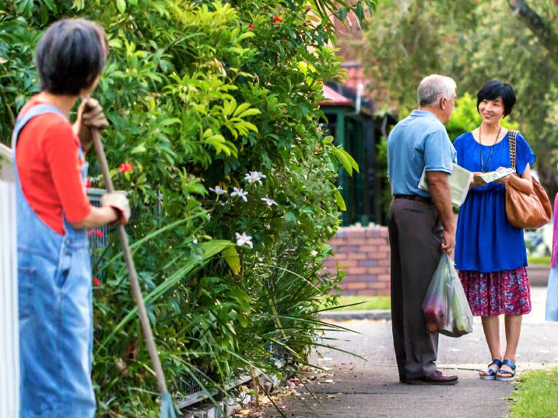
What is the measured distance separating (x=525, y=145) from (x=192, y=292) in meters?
5.34

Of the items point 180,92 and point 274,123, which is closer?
point 180,92

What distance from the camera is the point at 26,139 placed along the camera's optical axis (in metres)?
7.45

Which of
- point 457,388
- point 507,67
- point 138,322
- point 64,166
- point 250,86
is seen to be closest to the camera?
point 64,166

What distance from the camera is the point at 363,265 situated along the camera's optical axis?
32.8 m

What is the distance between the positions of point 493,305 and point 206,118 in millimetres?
6230

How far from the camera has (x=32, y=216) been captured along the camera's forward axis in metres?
7.55

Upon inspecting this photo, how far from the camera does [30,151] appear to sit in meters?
7.42

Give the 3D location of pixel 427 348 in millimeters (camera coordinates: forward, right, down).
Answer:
(14649, 970, 912)

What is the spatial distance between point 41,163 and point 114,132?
1.44m

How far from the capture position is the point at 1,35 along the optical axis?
30.5 ft

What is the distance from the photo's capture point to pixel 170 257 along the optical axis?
9.29 meters

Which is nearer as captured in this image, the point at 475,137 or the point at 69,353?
the point at 69,353

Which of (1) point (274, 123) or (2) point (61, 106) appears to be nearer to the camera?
(2) point (61, 106)

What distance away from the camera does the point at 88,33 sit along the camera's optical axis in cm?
746

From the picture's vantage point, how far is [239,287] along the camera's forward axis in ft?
38.6

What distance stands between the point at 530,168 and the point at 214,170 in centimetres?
434

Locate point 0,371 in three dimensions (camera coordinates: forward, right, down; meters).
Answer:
(7.43, -0.92, 0.54)

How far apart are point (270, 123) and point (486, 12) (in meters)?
35.6

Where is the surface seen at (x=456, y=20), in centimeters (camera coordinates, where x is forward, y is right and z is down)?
(3957, 313, -333)

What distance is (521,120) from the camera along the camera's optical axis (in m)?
50.5

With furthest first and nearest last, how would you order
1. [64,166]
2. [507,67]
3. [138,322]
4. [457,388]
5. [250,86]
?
[507,67]
[457,388]
[250,86]
[138,322]
[64,166]

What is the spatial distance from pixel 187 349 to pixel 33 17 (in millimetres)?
1706
